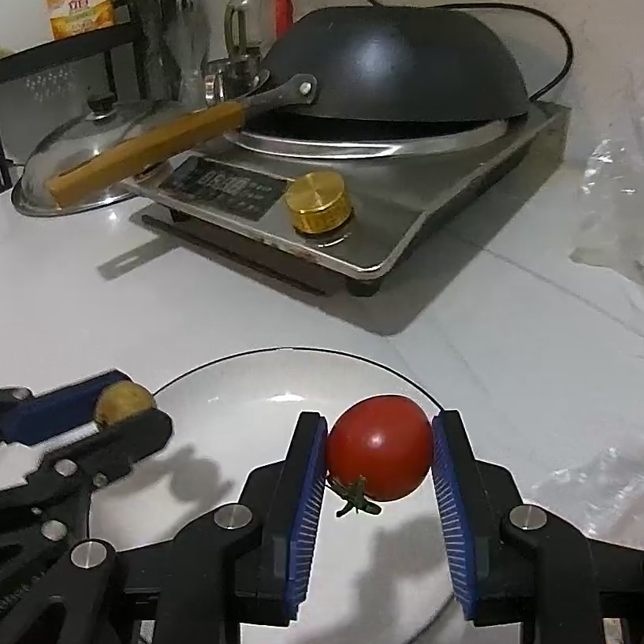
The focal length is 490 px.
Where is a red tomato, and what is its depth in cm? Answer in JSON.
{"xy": [382, 441], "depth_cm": 11.0}
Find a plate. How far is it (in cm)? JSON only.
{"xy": [377, 576], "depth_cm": 18.3}
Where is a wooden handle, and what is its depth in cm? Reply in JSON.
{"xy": [146, 150], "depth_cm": 33.7}
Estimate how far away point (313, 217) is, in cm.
28.3
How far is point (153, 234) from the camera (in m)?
0.44
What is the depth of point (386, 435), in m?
0.11
